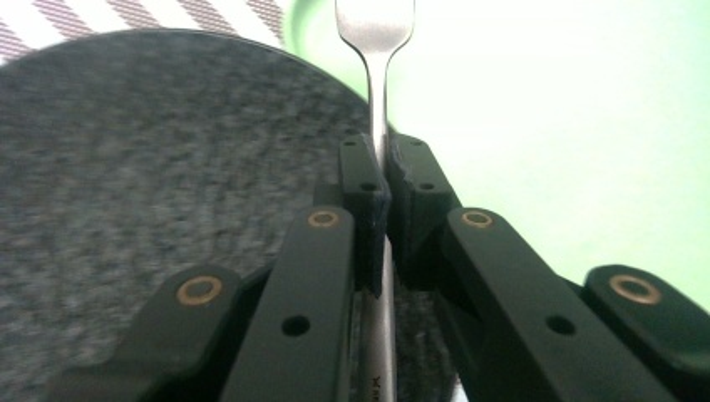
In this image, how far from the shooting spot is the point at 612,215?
17.9cm

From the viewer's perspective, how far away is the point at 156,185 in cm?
13.7

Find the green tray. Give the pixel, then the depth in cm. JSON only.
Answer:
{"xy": [543, 126], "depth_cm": 17.8}

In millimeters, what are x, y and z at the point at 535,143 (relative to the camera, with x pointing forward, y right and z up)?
(176, 87, 28)

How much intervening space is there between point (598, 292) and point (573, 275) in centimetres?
12.8

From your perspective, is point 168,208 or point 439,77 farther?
point 439,77

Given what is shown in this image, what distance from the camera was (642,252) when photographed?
18.0 centimetres

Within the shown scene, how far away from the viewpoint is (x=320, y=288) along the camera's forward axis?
0.199 feet

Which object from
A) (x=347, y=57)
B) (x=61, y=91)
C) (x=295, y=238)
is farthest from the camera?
(x=347, y=57)

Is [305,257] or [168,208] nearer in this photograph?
[305,257]

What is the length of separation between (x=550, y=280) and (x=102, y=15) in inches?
7.51

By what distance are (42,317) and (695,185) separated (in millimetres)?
299

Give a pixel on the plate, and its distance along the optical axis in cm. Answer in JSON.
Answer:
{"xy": [153, 186], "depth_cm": 13.7}

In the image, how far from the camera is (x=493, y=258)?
0.067 metres

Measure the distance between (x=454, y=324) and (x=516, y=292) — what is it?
2.2cm

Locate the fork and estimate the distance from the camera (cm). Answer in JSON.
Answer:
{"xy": [377, 34], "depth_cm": 12.5}

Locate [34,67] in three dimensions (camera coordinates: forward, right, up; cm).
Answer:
(12.4, -11.0, 4.6)

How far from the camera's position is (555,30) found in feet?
0.604

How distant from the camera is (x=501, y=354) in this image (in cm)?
5.7

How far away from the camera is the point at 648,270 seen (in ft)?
0.590
